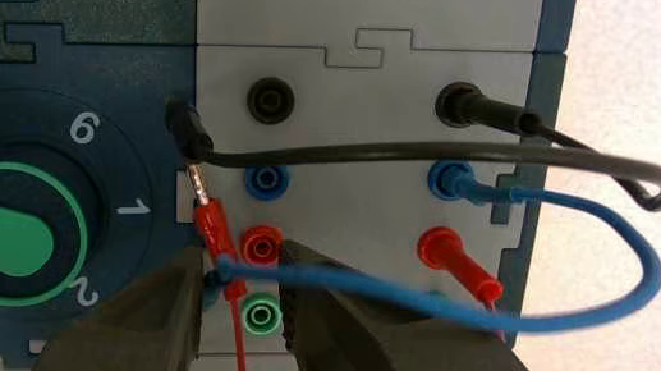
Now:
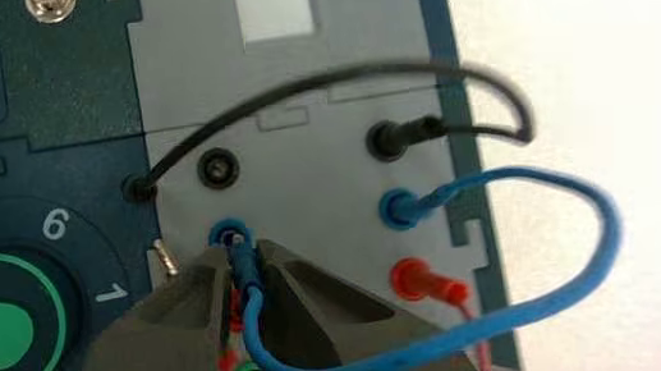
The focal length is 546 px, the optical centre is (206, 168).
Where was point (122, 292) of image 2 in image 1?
[144, 208]
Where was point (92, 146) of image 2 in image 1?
[135, 49]
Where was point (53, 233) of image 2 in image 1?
[80, 137]
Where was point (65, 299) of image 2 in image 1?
[88, 215]
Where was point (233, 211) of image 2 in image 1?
[278, 150]
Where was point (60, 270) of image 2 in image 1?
[84, 179]
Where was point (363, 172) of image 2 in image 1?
[424, 132]
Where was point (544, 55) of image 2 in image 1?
[646, 2]
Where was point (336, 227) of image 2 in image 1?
[379, 183]
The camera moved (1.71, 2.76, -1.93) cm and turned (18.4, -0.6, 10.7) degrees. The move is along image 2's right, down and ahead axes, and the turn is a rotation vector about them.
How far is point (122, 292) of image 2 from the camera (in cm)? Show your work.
Same point in image 1: (144, 208)
Lens distortion: small
Without the rotation = (144, 208) rotated by (-18.4, 0.6, -10.7) degrees = (171, 406)
Disparity in y = 406 - 292 = 114 px
Pixels from centre = 406 - 168 = 238 px
Depth = (focal length * move down - pixels from centre * move ahead) / disparity = (546 * 2.76 - 238 * (-1.93)) / 114 = (1506.96 - (-459.34)) / 114 = 1966.3 / 114 = 17.2 cm
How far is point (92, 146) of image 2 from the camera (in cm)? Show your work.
Same point in image 1: (135, 49)
Lens distortion: small
Without the rotation = (135, 49) rotated by (-18.4, 0.6, -10.7) degrees = (138, 240)
Disparity in y = 240 - 146 = 94 px
Pixels from centre = 240 - 168 = 72 px
Depth = (focal length * move down - pixels from centre * move ahead) / disparity = (546 * 2.76 - 72 * (-1.93)) / 94 = (1506.96 - (-138.96)) / 94 = 1645.92 / 94 = 17.5 cm
